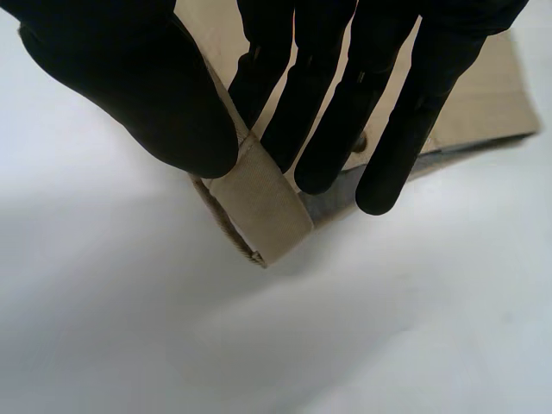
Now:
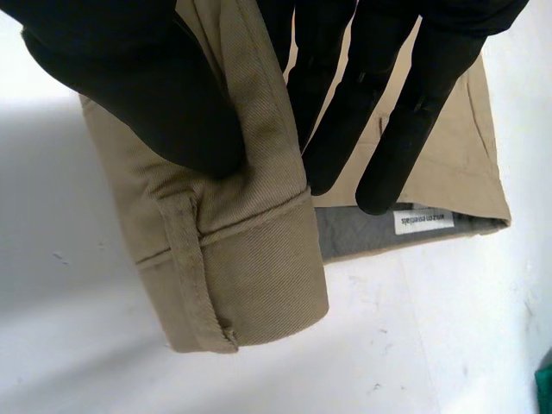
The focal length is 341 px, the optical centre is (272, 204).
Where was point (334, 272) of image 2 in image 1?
[342, 223]
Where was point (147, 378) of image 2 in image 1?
[180, 313]
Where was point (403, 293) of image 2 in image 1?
[419, 241]
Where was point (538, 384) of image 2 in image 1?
out of view
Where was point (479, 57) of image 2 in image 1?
hidden
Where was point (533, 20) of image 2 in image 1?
out of view
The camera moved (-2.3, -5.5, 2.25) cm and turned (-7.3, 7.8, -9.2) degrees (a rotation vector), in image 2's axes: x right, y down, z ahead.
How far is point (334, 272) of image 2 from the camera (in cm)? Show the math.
In image 1: (342, 223)
Lens distortion: small
Corrected for the turn = (342, 223) rotated by (7.3, -7.8, 9.2) degrees = (294, 187)
Parallax in y = 187 - 272 = -85 px
Pixels from centre = 187 - 204 = -17 px
Depth = (focal length * move down - pixels from centre * move ahead) / parallax = (341 * (-5.5) - (-17) * 2.25) / (-85) = (-1875.5 - (-38.25)) / (-85) = -1837.25 / (-85) = 21.6 cm
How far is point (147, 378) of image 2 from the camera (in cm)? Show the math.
In image 1: (180, 313)
Lens distortion: small
Corrected for the turn = (180, 313) rotated by (7.3, -7.8, 9.2) degrees = (118, 251)
Parallax in y = 251 - 378 = -127 px
Pixels from centre = 251 - 204 = 47 px
Depth = (focal length * move down - pixels from centre * move ahead) / parallax = (341 * (-5.5) - 47 * 2.25) / (-127) = (-1875.5 - 105.75) / (-127) = -1981.25 / (-127) = 15.6 cm
